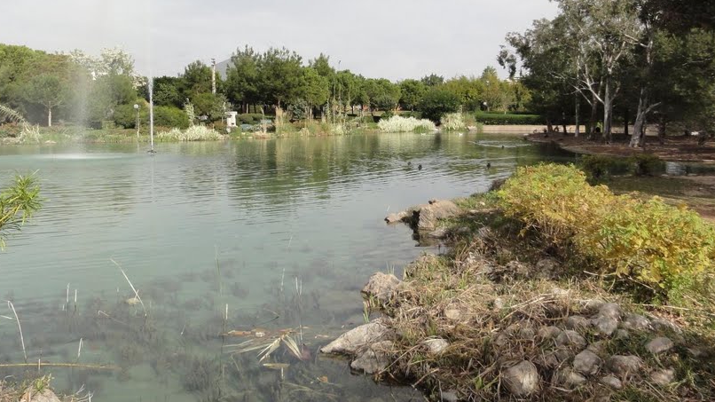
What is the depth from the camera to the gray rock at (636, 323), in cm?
513.3
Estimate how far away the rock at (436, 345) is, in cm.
559.4
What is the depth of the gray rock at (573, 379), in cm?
460.2
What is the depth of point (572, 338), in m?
5.047
